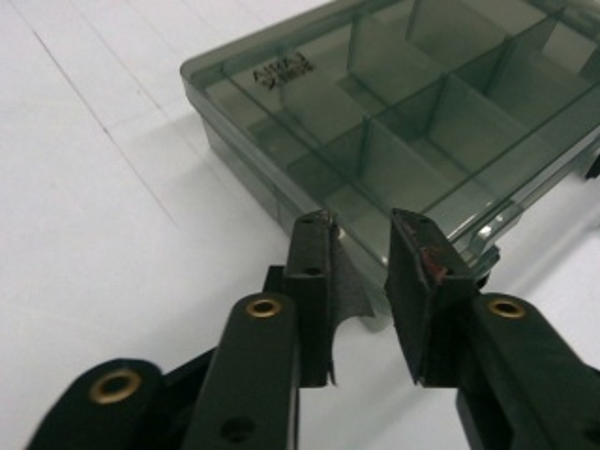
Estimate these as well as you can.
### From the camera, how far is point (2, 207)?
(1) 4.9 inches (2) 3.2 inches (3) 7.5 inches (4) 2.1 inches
3

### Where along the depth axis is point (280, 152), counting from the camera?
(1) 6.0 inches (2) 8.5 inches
1

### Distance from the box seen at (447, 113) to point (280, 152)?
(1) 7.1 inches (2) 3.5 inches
2

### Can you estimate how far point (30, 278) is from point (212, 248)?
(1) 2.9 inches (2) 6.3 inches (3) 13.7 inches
1

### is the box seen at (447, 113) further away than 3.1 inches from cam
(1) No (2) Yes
2

